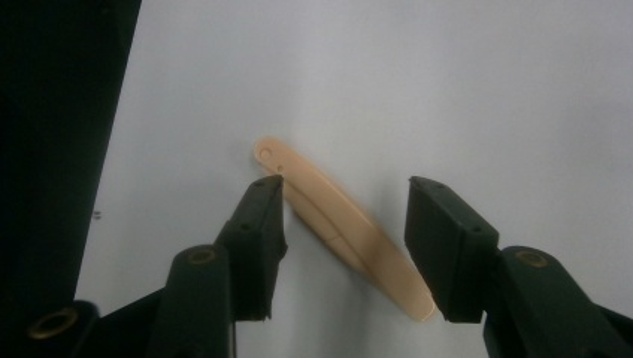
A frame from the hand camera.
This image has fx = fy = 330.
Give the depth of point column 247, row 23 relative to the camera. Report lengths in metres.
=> Seen from the camera, point column 247, row 23 lies at a depth of 0.130 metres.
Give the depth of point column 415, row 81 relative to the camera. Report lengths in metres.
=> Seen from the camera, point column 415, row 81 lies at a depth of 0.127 metres.
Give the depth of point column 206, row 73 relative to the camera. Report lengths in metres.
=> Seen from the camera, point column 206, row 73 lies at a depth of 0.127 metres.
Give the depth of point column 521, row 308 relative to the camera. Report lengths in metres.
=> Seen from the camera, point column 521, row 308 lies at a depth of 0.054 metres.
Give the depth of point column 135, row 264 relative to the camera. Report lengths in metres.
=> Seen from the camera, point column 135, row 264 lies at a depth of 0.118 metres.
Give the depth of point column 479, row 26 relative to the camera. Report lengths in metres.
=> Seen from the camera, point column 479, row 26 lies at a depth of 0.130 metres.
